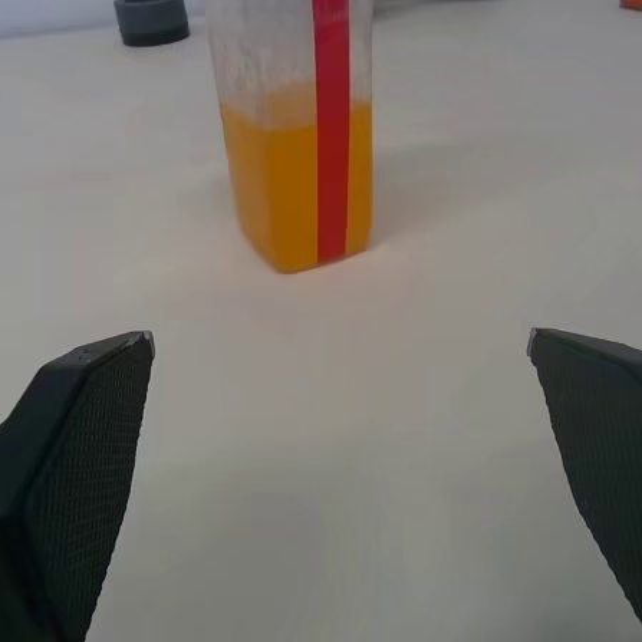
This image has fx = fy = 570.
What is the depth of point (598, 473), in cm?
8.2
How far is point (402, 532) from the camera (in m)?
0.131
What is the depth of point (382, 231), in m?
0.241
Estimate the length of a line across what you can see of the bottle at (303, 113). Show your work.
Physical span ≈ 5.7 cm
Edges: (220, 113), (372, 113)
Span in pixels = 372 - 220 = 152 px
